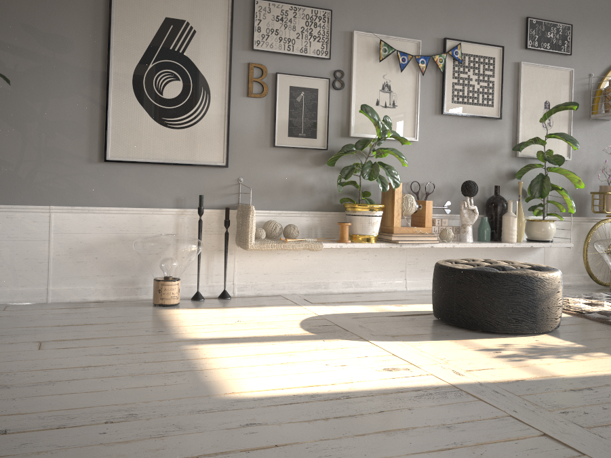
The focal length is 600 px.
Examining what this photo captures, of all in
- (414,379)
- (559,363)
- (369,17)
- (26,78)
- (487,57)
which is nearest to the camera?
(414,379)

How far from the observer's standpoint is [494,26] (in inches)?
192

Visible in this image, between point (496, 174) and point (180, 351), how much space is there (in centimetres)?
326

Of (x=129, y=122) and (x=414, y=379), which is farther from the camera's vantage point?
(x=129, y=122)

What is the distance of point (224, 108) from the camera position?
13.4 ft

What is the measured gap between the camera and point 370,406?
6.88 feet

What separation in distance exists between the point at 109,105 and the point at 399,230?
7.10 ft

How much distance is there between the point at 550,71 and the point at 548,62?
0.27ft

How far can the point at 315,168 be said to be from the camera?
14.3 feet

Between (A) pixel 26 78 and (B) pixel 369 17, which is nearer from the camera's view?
(A) pixel 26 78

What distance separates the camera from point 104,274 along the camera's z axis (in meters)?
3.89

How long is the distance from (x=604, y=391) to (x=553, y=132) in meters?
3.30

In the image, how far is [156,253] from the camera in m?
3.57

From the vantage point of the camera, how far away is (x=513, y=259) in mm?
5076

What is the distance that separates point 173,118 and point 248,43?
0.76 metres

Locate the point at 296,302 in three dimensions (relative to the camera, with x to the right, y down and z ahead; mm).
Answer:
(-58, 484, 4005)

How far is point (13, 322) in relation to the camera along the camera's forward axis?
3.18 meters

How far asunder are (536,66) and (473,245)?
173cm

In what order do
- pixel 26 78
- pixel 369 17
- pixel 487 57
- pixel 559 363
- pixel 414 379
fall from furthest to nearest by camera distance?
pixel 487 57, pixel 369 17, pixel 26 78, pixel 559 363, pixel 414 379

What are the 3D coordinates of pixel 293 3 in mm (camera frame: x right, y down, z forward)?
(-83, -1621, 4226)

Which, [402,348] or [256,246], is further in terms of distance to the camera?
[256,246]

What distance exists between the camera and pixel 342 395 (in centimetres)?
221

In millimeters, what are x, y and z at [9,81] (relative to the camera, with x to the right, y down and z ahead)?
(-1500, -746, 3004)
